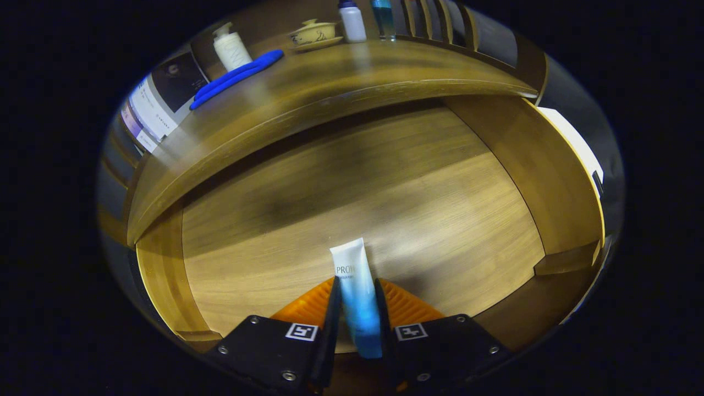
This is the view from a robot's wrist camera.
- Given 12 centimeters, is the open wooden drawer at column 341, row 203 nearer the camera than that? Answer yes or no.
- No
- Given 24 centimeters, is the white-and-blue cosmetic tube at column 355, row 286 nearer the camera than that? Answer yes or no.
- Yes
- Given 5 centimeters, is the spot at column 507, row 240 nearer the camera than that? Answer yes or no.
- No
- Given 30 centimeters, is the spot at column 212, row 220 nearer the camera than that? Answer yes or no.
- Yes
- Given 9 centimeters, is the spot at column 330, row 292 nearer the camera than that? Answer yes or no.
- No
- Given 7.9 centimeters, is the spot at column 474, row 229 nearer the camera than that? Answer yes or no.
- No
